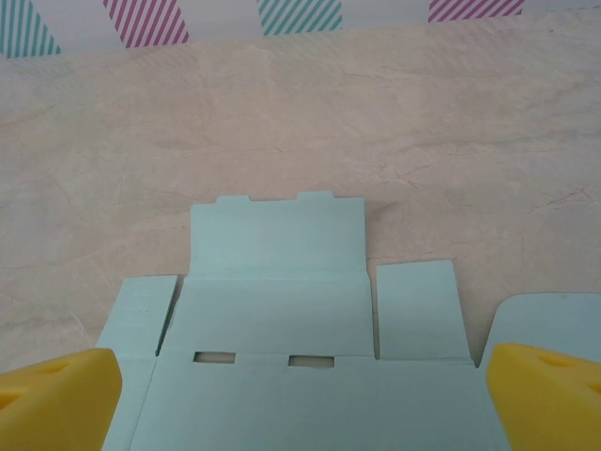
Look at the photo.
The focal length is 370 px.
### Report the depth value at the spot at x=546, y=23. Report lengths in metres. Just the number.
0.327

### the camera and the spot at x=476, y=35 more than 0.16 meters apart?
Yes.

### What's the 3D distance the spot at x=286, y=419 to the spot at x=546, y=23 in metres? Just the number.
0.387

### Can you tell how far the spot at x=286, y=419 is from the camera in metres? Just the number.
0.151

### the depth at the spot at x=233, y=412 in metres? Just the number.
0.156

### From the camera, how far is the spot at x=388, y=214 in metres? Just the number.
0.213

